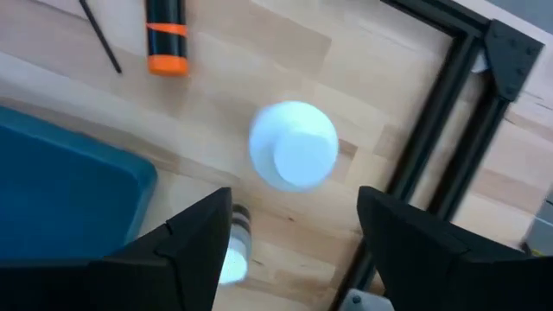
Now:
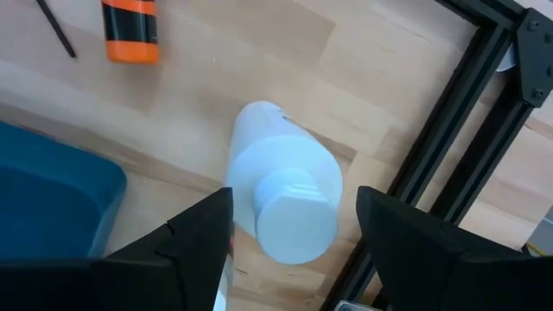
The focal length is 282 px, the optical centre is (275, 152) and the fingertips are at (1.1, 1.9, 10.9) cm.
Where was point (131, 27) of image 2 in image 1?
[168, 44]
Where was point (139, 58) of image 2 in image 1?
[173, 68]
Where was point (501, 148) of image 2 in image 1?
[485, 140]
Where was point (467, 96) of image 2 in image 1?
[449, 95]
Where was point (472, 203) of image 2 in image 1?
[465, 193]
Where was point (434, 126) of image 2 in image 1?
[424, 123]
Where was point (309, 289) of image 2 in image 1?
[321, 281]
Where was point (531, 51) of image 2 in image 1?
[500, 54]
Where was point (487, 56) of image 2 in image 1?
[462, 60]
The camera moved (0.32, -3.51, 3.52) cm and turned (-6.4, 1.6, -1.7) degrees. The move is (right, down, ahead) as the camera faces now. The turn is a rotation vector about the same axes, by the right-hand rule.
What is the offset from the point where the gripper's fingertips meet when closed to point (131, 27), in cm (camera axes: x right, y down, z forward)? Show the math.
Match in image 1: (168, 44)
Lens distortion: small
With the camera's turn undone = (168, 44) rotated by (6.4, -1.6, 1.7) degrees = (157, 1)
Shift in x = 157 - 131 = 26 px
Pixels from centre = 157 - 275 = -118 px
Depth = (focal length * move right - pixels from centre * move ahead) / shift = (282 * 0.32 - (-118) * 3.52) / 26 = (90.24 - (-415.36)) / 26 = 505.6 / 26 = 19.4 cm
Right of the camera = (x - centre x) * depth / focal length = (131 - 275) * 19.4 / 282 = -9.9 cm
Down from the camera = (y - centre y) * depth / focal length = (27 - 152) * 19.4 / 282 = -8.6 cm
From the fingertips = (right, down, depth) - fingertips = (-9.9, -8.6, 19.4) - (1.1, 1.9, 10.9) = (-11.0, -10.5, 8.5) cm
Between the fingers? no
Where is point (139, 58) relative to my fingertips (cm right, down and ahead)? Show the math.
Match in image 1: (173, 68)
Lens distortion: small
With the camera's turn undone = (173, 68) rotated by (6.4, -1.6, 1.7) degrees = (163, 28)
Shift in y = 28 - 58 = -30 px
Pixels from centre = 28 - 152 = -124 px
Depth = (focal length * move down - pixels from centre * move ahead) / shift = (282 * (-3.51) - (-124) * 3.52) / (-30) = (-989.82 - (-436.48)) / (-30) = -553.34 / (-30) = 18.4 cm
Right of the camera = (x - centre x) * depth / focal length = (139 - 275) * 18.4 / 282 = -8.9 cm
Down from the camera = (y - centre y) * depth / focal length = (58 - 152) * 18.4 / 282 = -6.1 cm
From the fingertips = (right, down, depth) - fingertips = (-8.9, -6.1, 18.4) - (1.1, 1.9, 10.9) = (-10.0, -8.0, 7.5) cm
Between the fingers? no
